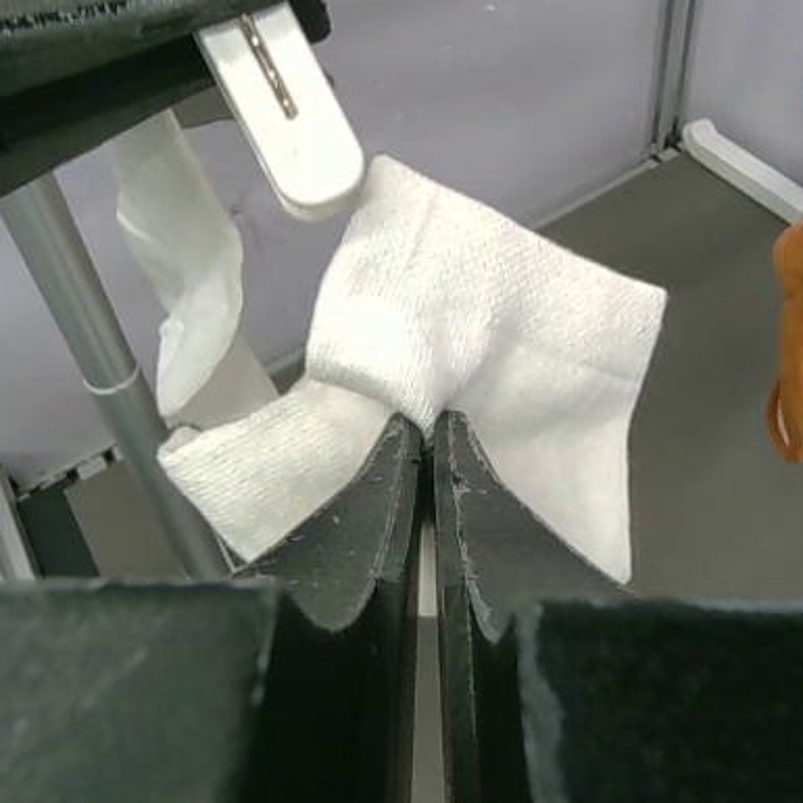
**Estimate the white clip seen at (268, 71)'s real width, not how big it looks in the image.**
15 mm

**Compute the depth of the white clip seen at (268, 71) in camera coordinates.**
130 mm

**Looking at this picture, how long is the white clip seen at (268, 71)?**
34 mm

